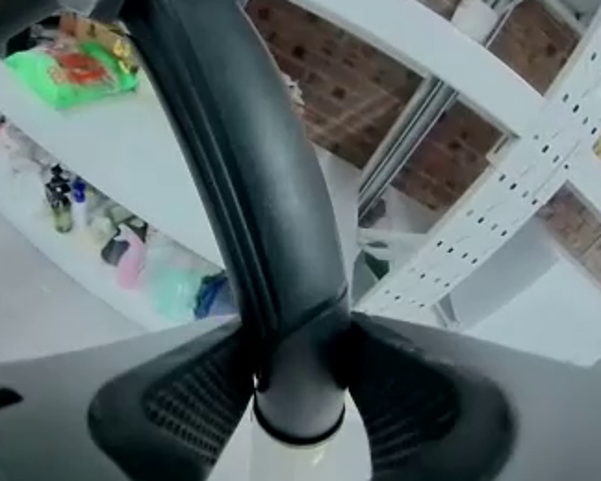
How far off is point column 410, row 41 from point column 431, row 136, in cm?

73.0 cm

What's the z-distance of point column 84, row 277 from the camera, in cm?

74.4 cm

Depth of point column 69, row 117 from the viewer, in cm?

45.8 cm

Report the depth value at point column 229, row 114. In cm, please.

6.8 cm

What is the depth separation between point column 410, row 41 and point column 266, row 28, the farther of the two, in cm?

53.5 cm

Estimate depth: point column 431, row 136. In cm, please.

85.0 cm

does point column 537, row 270 exceed 20 cm in distance from the camera

yes

